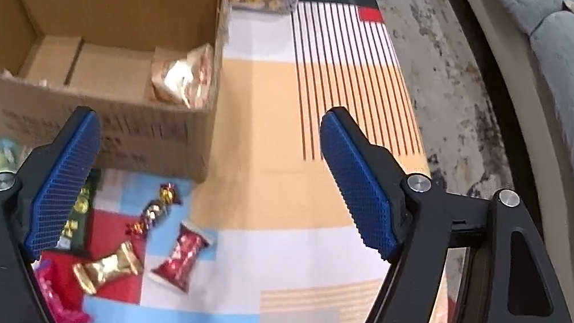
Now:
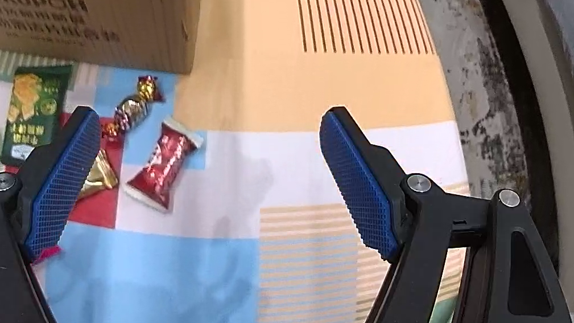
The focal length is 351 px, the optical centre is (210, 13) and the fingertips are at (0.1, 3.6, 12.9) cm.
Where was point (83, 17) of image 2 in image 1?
[117, 146]
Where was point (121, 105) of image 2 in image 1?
[146, 209]
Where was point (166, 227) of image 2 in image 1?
[183, 305]
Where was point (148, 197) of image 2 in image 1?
[168, 282]
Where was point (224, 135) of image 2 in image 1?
[233, 233]
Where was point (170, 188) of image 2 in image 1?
[187, 275]
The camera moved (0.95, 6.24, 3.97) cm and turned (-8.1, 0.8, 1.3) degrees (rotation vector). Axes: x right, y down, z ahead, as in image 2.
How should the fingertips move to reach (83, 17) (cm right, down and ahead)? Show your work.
In image 1: (117, 146)
Lens distortion: too large to triangulate
Estimated depth ≈ 21.1 cm
Right of the camera ≈ -8.0 cm
Down from the camera ≈ 0.3 cm
Offset = (right, down, depth) - fingertips = (-8.0, 0.3, 21.1) - (0.1, 3.6, 12.9) = (-8.1, -3.3, 8.2) cm
Would closing now pinch that exact spot? no
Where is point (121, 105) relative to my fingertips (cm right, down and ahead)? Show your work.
In image 1: (146, 209)
Lens distortion: too large to triangulate
Estimated depth ≈ 24.3 cm
Right of the camera ≈ -6.5 cm
Down from the camera ≈ 6.6 cm
Offset = (right, down, depth) - fingertips = (-6.5, 6.6, 24.3) - (0.1, 3.6, 12.9) = (-6.6, 3.0, 11.4) cm
Would closing now pinch that exact spot? no
